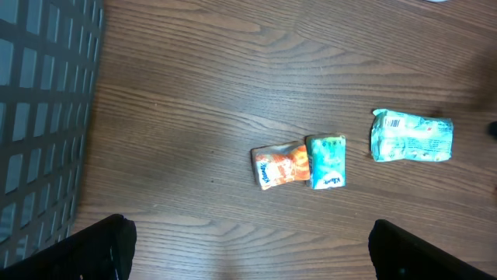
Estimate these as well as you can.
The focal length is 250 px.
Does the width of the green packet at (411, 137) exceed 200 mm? Nope
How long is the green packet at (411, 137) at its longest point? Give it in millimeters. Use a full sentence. The physical length of the green packet at (411, 137) comes to roughly 117 mm.
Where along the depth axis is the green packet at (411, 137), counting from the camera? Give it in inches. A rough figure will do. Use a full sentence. The green packet at (411, 137) sits 15 in from the camera.
